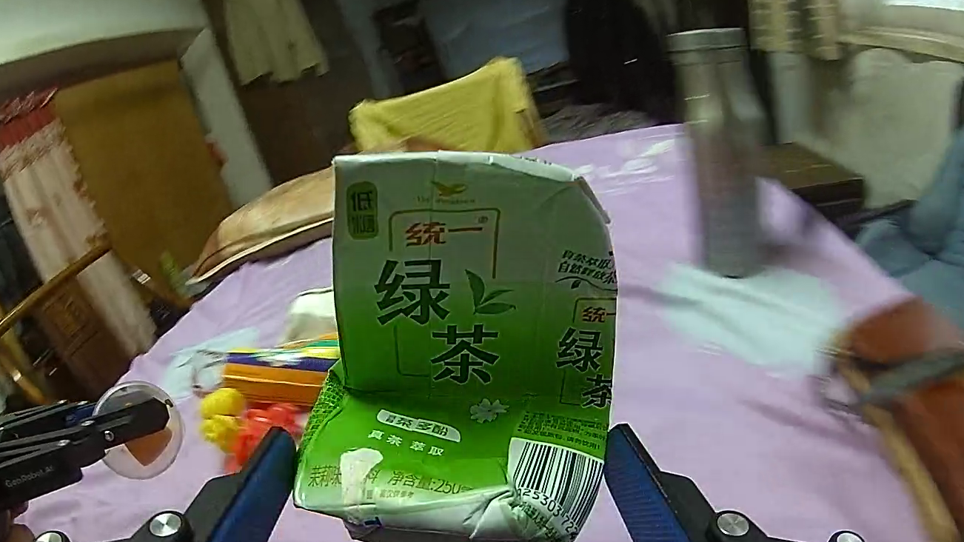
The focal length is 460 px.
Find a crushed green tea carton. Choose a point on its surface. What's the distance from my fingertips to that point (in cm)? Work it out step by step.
Where the fingertips would meet: pixel (456, 437), depth ≈ 12.9 cm
Crushed green tea carton: pixel (455, 436), depth ≈ 10.4 cm
Forward = object depth − fingertip depth = 10.4 − 12.9 = -2.5 cm
Right of the fingertips ≈ 0.0 cm
Down from the fingertips ≈ -0.7 cm
Straight-line distance = √(forward² + right² + down²) = √((-2.5)² + 0.0² + (-0.7)²) = 2.6 cm
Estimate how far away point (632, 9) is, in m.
1.960
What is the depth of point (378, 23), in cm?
454.5
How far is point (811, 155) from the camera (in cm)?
117.5
